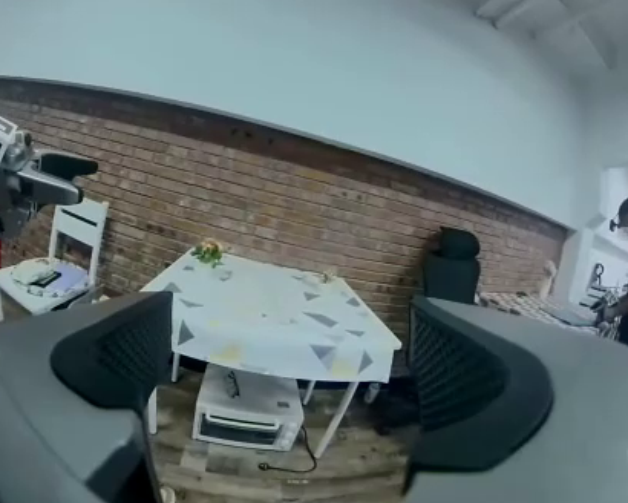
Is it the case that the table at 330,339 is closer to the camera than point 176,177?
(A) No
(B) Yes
(B) Yes
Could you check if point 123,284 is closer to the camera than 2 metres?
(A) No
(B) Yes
(B) Yes
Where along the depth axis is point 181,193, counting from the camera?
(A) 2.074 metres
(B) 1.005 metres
(B) 1.005 metres
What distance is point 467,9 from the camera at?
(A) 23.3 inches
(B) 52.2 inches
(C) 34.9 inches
(C) 34.9 inches
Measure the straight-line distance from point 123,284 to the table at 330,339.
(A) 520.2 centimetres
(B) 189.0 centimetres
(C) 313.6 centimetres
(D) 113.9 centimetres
(D) 113.9 centimetres
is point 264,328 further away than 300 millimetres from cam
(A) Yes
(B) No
(A) Yes
